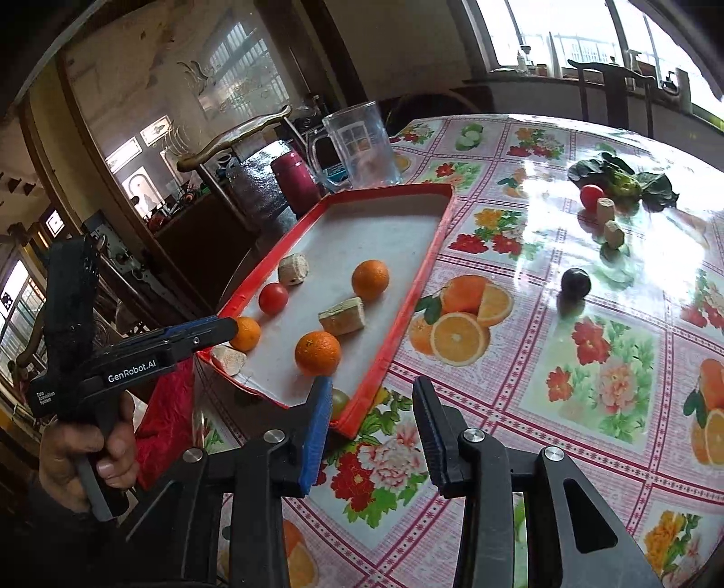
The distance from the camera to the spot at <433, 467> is 3 in.
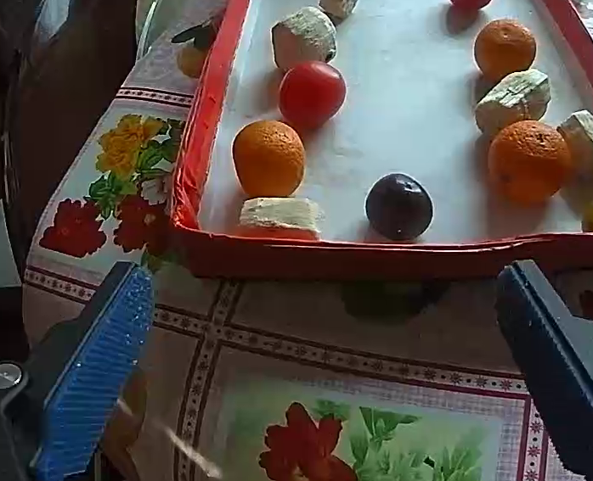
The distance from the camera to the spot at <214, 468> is 7 in.
